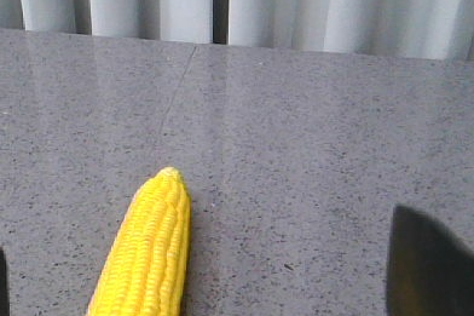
In the end effector frame, what up/down move lines me up with the corn at 139,283, in cm? Tell me briefly. -> 13.2 centimeters down in the tool frame.
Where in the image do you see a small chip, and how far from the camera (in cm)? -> I can't see the small chip here.
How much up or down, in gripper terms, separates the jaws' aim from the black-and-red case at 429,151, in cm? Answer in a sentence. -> The camera can't see the black-and-red case from here.
